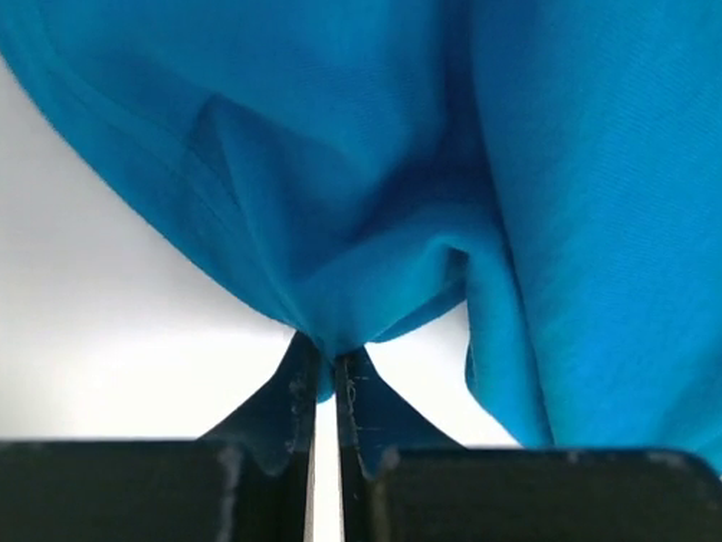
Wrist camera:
Relative to the camera, the spot at pixel (279,164) sits at a depth of 12cm.
The spot at pixel (167,433) lies at roughly 18cm from the camera.
The straight-line distance between the spot at pixel (7,249) and the spot at pixel (279,164) is 7cm.
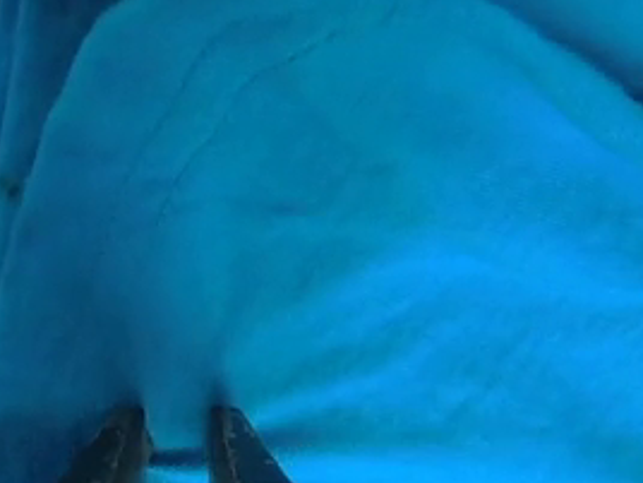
Relative to the camera, the spot at pixel (310,390) sits at a depth of 15cm.
The spot at pixel (356,364) lies at roughly 15cm from the camera.
The straight-line distance between the spot at pixel (577,275) and the spot at pixel (341,395) is 4cm.
